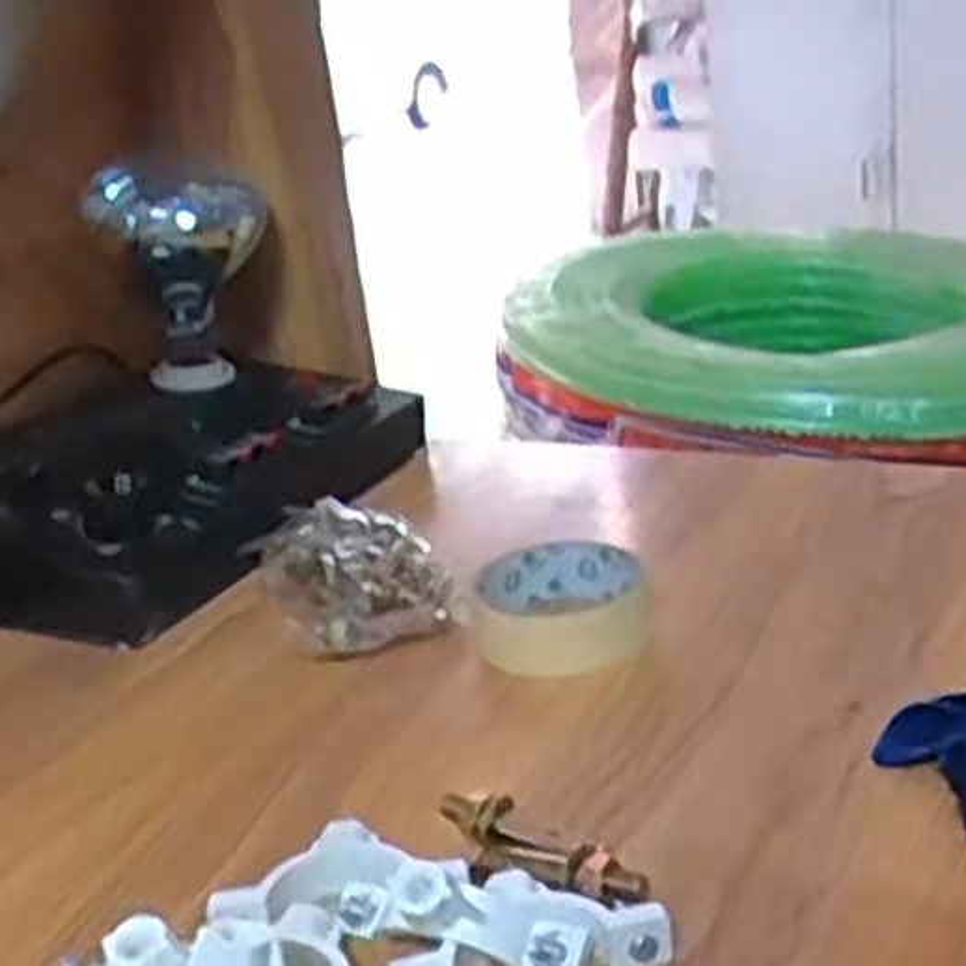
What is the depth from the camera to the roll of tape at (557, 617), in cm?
66.0
